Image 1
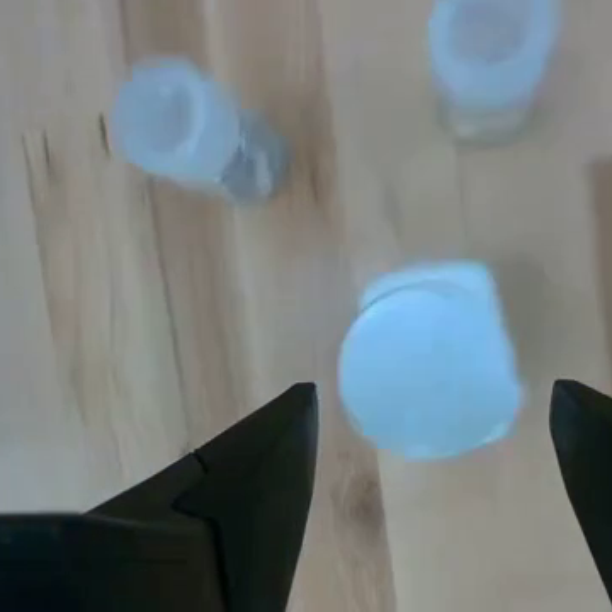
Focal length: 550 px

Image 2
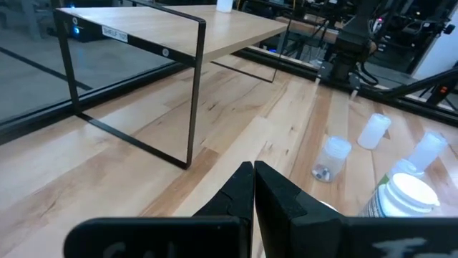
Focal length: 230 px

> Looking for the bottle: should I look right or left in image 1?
left
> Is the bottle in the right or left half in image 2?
right
